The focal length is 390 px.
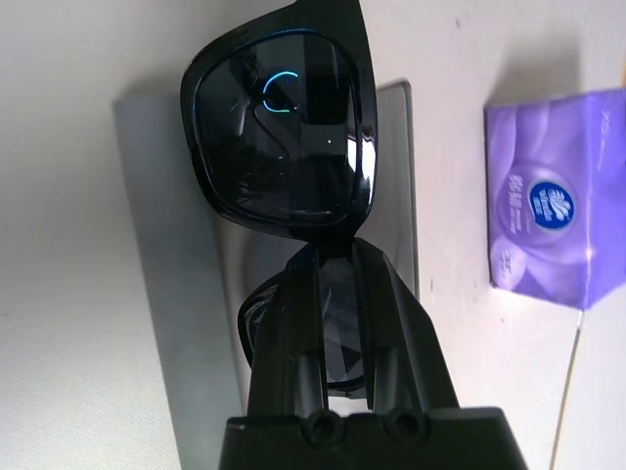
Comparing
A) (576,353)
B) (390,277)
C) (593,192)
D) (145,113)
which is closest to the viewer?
(390,277)

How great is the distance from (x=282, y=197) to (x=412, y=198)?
0.109 m

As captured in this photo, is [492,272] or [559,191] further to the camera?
[492,272]

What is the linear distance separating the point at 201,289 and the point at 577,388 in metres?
0.388

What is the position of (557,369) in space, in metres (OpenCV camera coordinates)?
(0.216, 0.116, 0.331)

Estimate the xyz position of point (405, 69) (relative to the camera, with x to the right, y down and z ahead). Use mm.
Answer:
(48, -82, 187)

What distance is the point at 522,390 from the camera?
30.0cm

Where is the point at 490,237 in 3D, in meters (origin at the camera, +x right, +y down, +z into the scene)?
(0.114, 0.001, 0.239)

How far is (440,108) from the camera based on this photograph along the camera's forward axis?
0.205 m

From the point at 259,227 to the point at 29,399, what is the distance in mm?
91

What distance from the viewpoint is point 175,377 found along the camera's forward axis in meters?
0.145

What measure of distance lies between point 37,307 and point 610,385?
0.526m

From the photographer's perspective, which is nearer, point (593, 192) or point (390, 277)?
point (390, 277)

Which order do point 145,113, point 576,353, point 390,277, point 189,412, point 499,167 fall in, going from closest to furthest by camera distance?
point 390,277 → point 145,113 → point 189,412 → point 499,167 → point 576,353

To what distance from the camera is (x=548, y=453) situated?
1.126ft

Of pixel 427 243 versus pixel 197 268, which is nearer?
pixel 197 268

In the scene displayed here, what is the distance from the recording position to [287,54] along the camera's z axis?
9.9 centimetres

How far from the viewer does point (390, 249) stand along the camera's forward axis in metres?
0.200

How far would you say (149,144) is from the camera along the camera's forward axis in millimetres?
130

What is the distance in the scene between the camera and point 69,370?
12.5 cm

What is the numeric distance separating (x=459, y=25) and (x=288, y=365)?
0.677 feet

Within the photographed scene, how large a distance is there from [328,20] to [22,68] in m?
0.088

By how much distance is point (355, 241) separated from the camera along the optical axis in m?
0.122
